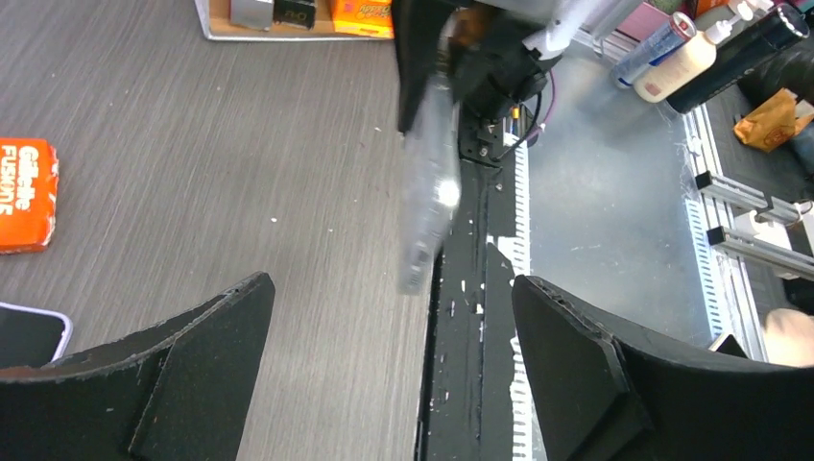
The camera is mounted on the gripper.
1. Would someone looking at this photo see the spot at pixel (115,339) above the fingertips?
No.
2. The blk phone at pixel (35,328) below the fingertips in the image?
Yes.
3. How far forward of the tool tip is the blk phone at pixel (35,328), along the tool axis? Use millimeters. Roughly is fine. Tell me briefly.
Approximately 73 mm.
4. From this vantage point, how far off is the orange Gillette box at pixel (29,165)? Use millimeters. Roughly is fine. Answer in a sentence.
The orange Gillette box at pixel (29,165) sits about 361 mm away.
